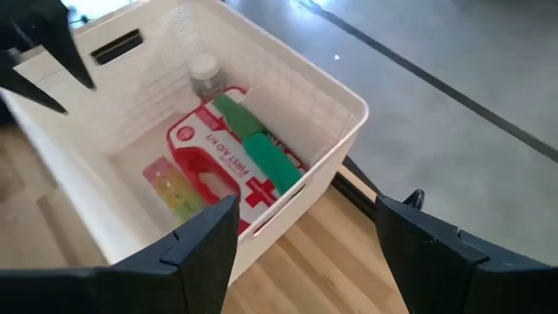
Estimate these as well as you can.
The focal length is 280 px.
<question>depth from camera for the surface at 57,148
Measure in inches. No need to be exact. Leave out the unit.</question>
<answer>13</answer>
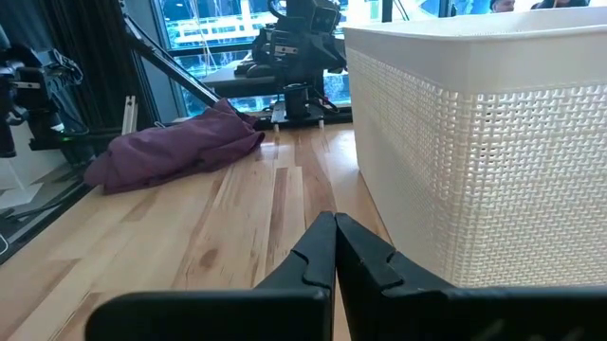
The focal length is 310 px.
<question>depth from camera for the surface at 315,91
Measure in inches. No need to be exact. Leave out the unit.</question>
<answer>30</answer>
